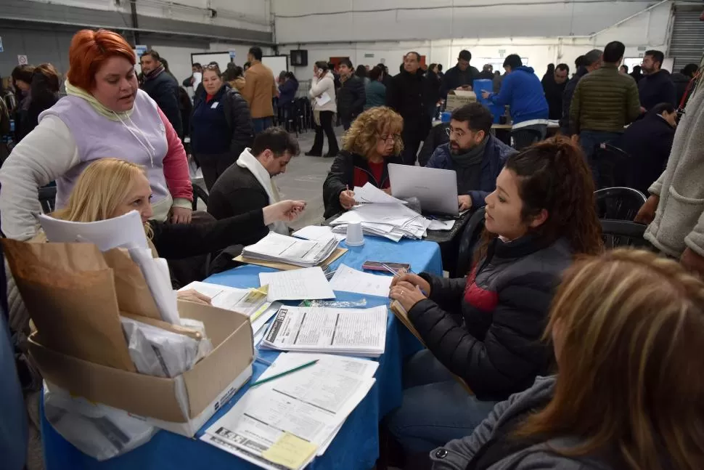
Could you estimate how far the pile of documents at pixel 328,331 is from the camera (cm)? Roughly is fine. Answer in JSON. Answer: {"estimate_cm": 156}
Tell me how wide the cardboard box at pixel 163,393 is. (Unit: cm) Roughly is fine. Answer in JSON. Answer: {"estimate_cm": 26}
Tell me the distance from the viewpoint to the silver laptop at pixel 426,187. (Unit: cm) Roughly is fine. Answer in JSON. Answer: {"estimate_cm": 253}
how big is the silver laptop at pixel 426,187 lengthwise
(Unit: cm) Roughly is fine. Answer in JSON. Answer: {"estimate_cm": 32}
Tell me the distance from the viewpoint to the cardboard box at pixel 163,393. (Unit: cm) Roughly is fine. Answer in JSON. Answer: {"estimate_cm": 117}
